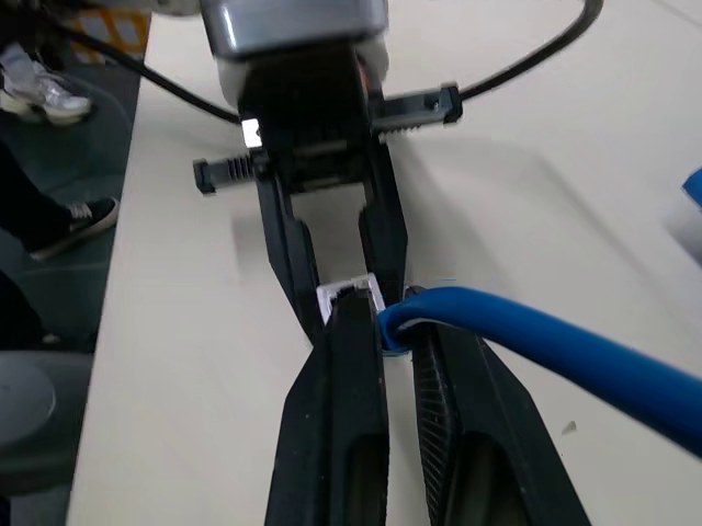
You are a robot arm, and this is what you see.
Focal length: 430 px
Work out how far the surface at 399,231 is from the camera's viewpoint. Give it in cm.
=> About 14.7 centimetres
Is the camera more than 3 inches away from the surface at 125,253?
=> Yes
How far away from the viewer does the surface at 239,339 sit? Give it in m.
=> About 0.163 metres
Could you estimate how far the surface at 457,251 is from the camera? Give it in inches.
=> About 7.4 inches
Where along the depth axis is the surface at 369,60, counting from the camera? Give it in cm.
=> About 13.9 centimetres
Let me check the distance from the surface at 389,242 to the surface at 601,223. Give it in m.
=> About 0.117 metres
